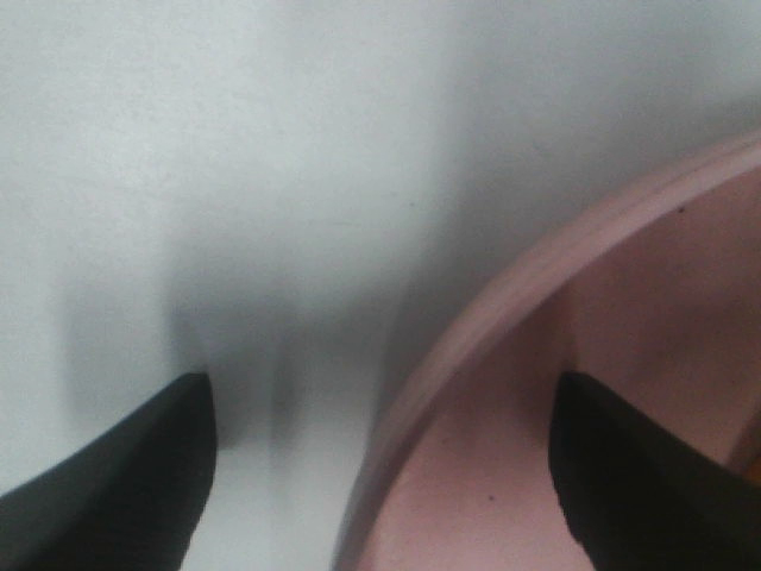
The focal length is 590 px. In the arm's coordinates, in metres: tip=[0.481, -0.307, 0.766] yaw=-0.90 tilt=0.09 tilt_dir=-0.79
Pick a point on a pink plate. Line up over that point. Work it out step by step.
Pink plate: at (642, 286)
Going straight down, the gripper lands at: (381, 414)
Error right in the picture: about 0.051 m
Error up in the picture: about 0.027 m
Picture right, in the arm's axes = (cos(yaw), sin(yaw)) = (cos(-0.90), sin(-0.90)) = (0.622, -0.783)
Picture up, in the arm's axes = (-sin(yaw), cos(yaw)) = (0.783, 0.622)
Move = error right * picture right + error up * picture up = 0.051 * (0.622, -0.783) + 0.027 * (0.783, 0.622) = (0.053, -0.023) m
Target = tip + move = (0.481, -0.307) + (0.053, -0.023) = (0.534, -0.330) m
Distance to move = sqrt(0.053^2 + (-0.023)^2) = 0.058 m
Lined up before the move (within 0.02 m)? 0.058 >= 0.02, so no
